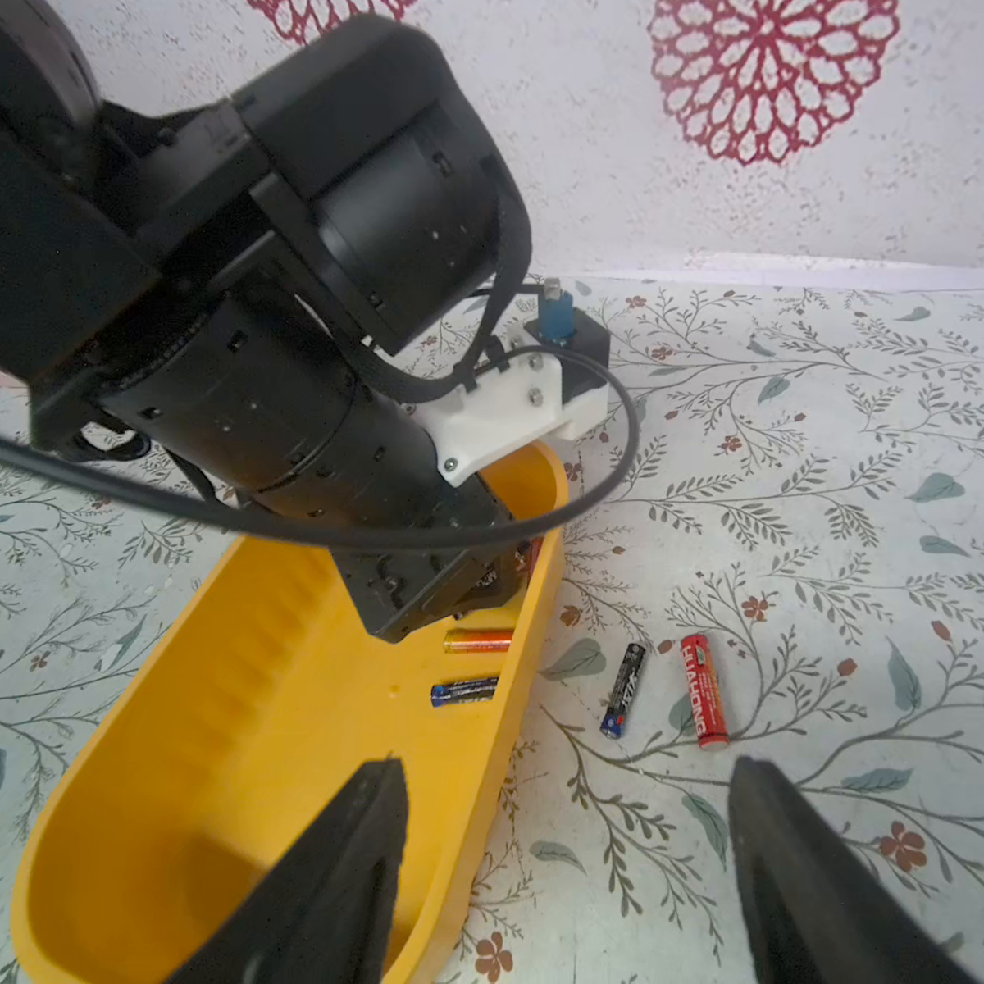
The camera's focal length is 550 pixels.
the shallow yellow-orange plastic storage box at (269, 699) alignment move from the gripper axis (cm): left 15.7, down 13.6
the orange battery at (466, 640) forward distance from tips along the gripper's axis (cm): 16.1
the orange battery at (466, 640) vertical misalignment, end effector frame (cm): down 11.1
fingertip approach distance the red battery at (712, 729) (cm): 10.8
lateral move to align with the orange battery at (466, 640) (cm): left 5.4
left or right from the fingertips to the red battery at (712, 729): right
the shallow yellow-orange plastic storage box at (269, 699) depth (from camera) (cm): 28.8
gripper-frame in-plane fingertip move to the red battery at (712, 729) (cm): right 6.3, down 11.0
